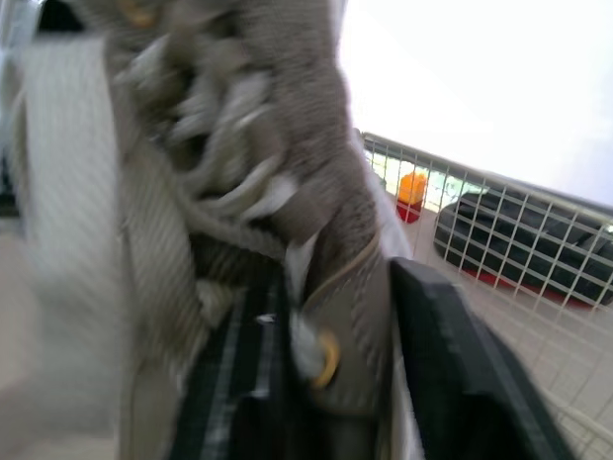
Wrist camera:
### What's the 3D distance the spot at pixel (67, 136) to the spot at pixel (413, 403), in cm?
Around 9 cm.

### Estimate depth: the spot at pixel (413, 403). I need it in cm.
Around 8 cm.

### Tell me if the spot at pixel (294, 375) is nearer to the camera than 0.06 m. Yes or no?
No.

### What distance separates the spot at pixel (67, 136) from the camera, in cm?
Around 8 cm.

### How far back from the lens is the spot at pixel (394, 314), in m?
Around 0.09 m.

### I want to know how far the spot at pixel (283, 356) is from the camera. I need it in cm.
Around 7 cm.

